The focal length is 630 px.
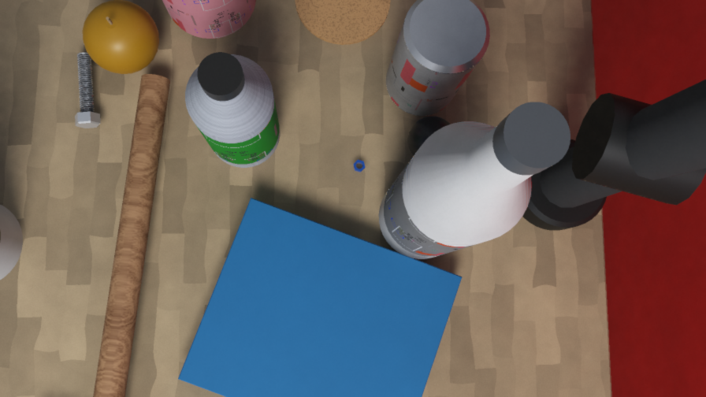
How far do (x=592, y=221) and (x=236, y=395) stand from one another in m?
0.351

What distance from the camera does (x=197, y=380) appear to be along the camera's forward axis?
51.5cm

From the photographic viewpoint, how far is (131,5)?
53.7cm

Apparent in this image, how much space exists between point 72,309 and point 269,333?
0.173 meters

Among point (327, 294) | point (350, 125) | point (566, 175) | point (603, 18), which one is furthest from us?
point (603, 18)

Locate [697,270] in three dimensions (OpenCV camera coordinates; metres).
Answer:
(0.380, 0.079, 0.699)

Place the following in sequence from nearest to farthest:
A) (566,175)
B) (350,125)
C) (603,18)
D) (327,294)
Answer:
(566,175)
(327,294)
(350,125)
(603,18)

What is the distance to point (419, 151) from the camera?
0.390m

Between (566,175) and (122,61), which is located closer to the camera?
(566,175)

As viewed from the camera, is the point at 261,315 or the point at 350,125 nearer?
the point at 261,315

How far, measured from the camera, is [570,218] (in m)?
0.548

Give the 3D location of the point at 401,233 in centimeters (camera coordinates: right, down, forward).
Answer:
(3.7, 2.7, 48.4)

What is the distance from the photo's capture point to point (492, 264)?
57.3cm

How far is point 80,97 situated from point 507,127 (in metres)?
0.420

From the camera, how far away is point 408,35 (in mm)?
472

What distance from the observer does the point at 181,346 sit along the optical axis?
54.5cm

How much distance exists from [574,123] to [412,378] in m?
0.282

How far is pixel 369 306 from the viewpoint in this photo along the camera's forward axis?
1.747 feet

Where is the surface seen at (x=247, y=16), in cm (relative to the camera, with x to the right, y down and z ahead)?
(-9.6, -16.7, 57.9)

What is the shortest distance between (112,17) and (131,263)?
204 mm

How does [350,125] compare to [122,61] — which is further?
[350,125]

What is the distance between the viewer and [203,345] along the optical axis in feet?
1.702

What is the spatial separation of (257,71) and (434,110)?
18.2cm
